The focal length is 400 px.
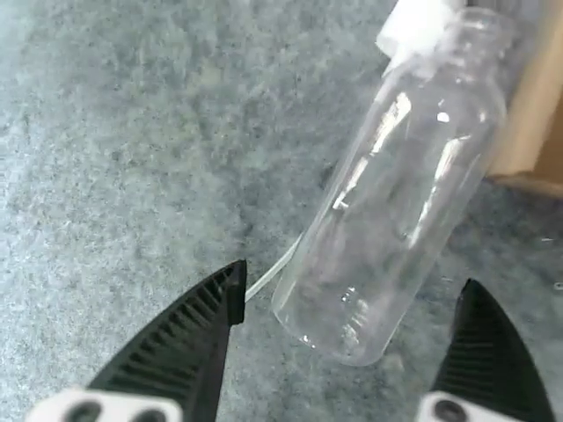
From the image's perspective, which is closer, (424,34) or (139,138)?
(424,34)

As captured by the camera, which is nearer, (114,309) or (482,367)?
(482,367)

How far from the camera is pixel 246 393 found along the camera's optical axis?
183mm

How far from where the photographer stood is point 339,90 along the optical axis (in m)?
0.170

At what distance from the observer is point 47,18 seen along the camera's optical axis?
24.1 centimetres

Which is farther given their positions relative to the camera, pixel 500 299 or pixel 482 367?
pixel 500 299

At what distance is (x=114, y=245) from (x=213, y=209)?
64mm

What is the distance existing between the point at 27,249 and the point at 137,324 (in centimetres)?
9.3

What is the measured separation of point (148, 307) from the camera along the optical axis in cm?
20.4

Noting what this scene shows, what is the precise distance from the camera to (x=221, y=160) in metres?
0.191

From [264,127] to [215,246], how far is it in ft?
0.199

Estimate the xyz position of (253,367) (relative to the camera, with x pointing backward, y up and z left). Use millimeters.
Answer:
(-181, -71, 16)

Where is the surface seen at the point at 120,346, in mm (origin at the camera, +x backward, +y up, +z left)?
(-211, -72, 90)

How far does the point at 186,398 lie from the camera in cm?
8.0

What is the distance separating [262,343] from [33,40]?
0.756ft

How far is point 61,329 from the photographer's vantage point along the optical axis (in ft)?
0.747

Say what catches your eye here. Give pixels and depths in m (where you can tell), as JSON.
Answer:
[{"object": "grey carpeted counter", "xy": [114, 133], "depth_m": 0.216}, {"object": "cardboard box", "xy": [537, 113]}, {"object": "clear spray bottle", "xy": [395, 202]}]

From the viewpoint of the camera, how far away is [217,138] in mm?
192
